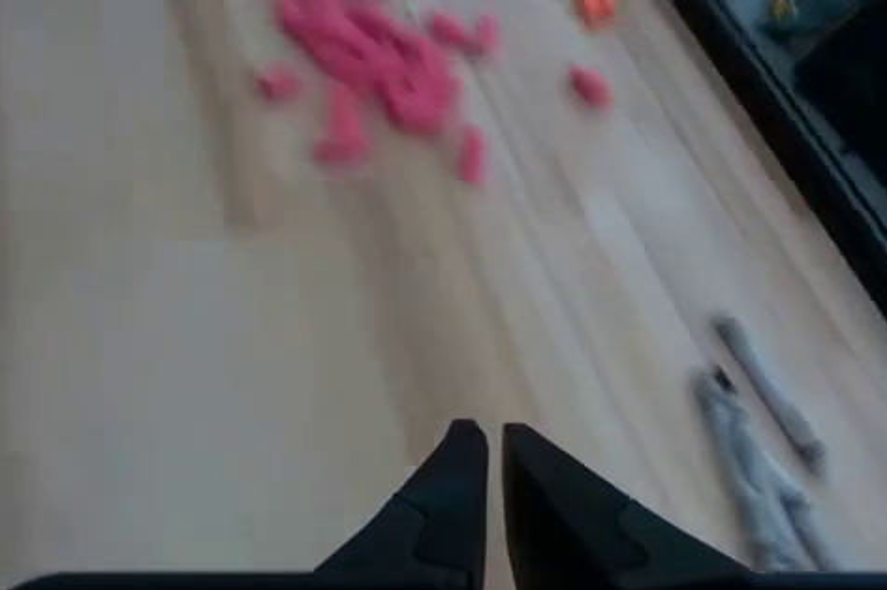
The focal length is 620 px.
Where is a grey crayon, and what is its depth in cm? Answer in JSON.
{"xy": [728, 327], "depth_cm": 27.3}
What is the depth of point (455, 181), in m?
0.271
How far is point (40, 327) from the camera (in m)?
0.188
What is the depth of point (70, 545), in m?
0.163
